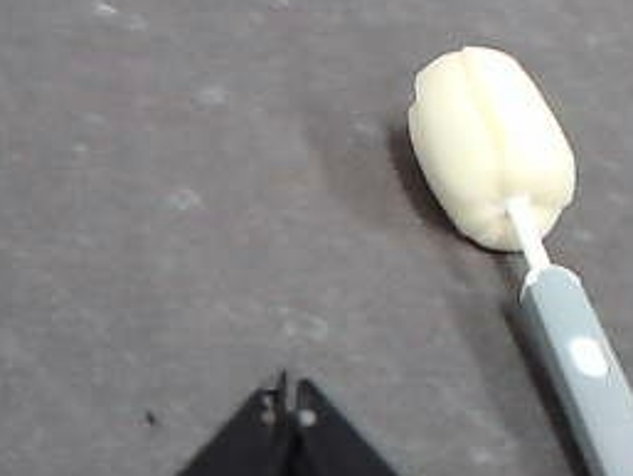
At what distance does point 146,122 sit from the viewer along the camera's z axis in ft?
1.39

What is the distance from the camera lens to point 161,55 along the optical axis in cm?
47.3

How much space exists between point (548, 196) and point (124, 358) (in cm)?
16.4

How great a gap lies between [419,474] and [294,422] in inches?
7.67

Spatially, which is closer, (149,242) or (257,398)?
(257,398)

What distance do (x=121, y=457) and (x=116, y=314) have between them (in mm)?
56

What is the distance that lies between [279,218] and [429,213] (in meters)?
0.06

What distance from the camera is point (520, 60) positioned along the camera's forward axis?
1.853 feet

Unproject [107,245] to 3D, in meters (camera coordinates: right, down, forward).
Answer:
(-0.067, 0.002, 0.355)

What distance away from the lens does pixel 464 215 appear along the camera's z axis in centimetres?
39.3

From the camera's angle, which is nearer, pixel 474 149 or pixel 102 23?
pixel 474 149

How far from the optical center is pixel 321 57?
1.671 ft

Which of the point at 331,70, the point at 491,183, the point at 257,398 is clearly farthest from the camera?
the point at 331,70

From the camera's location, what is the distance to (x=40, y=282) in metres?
0.33

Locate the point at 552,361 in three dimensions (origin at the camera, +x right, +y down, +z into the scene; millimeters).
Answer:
(71, 37, 339)

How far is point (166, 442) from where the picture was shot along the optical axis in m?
0.29

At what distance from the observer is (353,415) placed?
12.52 inches

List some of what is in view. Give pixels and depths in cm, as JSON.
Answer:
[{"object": "cup brush", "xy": [565, 326], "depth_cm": 34.4}]
